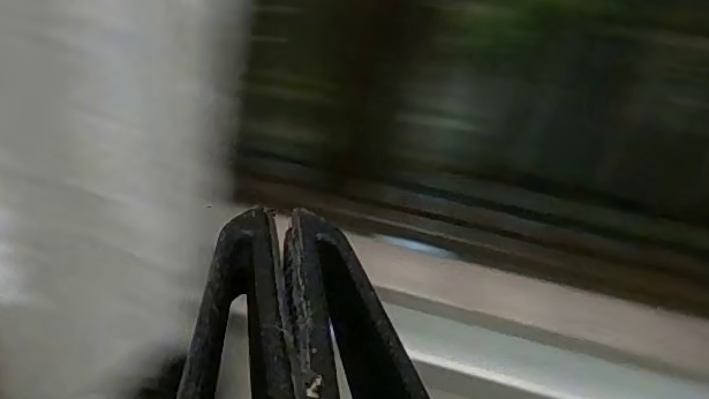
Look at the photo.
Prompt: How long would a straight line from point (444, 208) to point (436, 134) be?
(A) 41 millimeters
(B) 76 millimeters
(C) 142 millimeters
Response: C

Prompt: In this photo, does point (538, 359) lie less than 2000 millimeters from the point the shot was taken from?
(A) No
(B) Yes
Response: B

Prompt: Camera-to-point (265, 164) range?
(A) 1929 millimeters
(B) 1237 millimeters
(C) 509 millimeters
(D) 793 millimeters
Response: B

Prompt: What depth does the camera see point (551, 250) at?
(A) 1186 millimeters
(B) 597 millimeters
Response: A

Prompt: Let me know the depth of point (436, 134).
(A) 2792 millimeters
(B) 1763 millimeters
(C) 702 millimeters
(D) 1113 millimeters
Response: D

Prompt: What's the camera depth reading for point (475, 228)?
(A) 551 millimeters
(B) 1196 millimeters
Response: B

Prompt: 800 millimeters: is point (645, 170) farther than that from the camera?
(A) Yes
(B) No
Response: A

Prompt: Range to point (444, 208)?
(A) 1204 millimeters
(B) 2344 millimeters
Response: A

